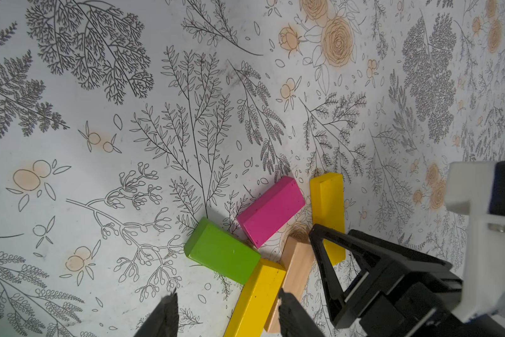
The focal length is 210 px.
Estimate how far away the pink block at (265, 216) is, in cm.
18.6
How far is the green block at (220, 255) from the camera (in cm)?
16.2
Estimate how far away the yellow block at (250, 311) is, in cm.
20.4
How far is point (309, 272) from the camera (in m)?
0.217
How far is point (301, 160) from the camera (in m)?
0.204
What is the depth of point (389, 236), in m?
0.282
